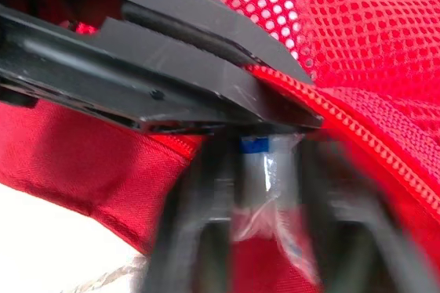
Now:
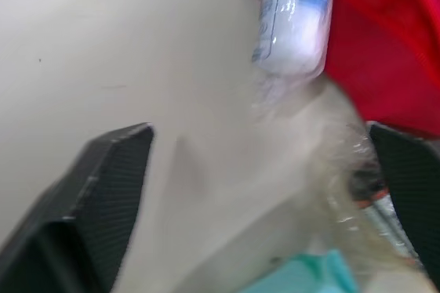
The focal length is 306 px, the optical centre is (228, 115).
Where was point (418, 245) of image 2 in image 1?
on the gripper
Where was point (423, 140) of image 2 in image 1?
on the gripper
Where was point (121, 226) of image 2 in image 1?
on the gripper
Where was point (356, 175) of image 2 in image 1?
out of view
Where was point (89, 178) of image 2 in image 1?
on the gripper
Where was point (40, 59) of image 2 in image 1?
out of view
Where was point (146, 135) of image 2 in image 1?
on the gripper
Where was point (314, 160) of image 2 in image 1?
out of view
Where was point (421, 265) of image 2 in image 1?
on the gripper
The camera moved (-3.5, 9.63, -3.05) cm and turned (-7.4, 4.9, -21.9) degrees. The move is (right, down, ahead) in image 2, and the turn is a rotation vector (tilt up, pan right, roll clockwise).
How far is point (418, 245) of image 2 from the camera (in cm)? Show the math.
Same point in image 1: it moves with the camera, so can't triangulate
Estimated depth ≈ 7.5 cm
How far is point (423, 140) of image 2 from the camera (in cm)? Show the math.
Same point in image 1: it moves with the camera, so can't triangulate
Estimated depth ≈ 7.3 cm
